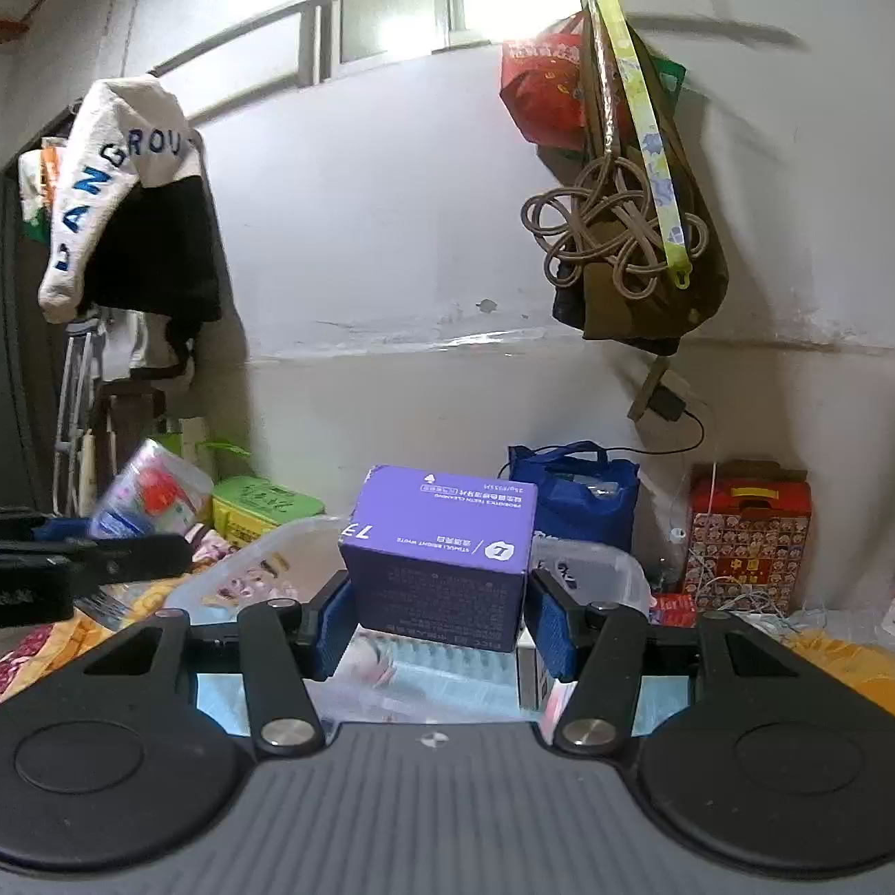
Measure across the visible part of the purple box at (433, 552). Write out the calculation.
Actual span ~ 4.6 cm
Endpoints: (420, 638), (446, 474)
Span in pixels = sqrt((446 - 420)**2 + (638 - 474)**2) = 166 px
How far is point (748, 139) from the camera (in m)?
0.72
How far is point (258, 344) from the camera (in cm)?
119.2
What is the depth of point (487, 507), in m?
0.13
